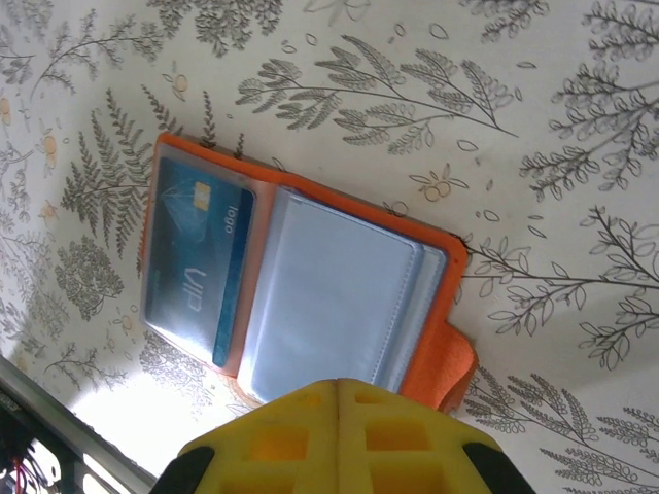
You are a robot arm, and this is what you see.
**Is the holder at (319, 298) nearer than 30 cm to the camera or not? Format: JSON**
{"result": true}

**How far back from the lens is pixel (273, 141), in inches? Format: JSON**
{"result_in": 6.5}

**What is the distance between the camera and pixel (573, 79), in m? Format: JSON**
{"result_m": 0.111}

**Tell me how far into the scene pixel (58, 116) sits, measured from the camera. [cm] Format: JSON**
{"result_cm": 24.0}

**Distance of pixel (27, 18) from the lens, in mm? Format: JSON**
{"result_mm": 238}

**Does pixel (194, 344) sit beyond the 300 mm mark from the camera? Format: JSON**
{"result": false}

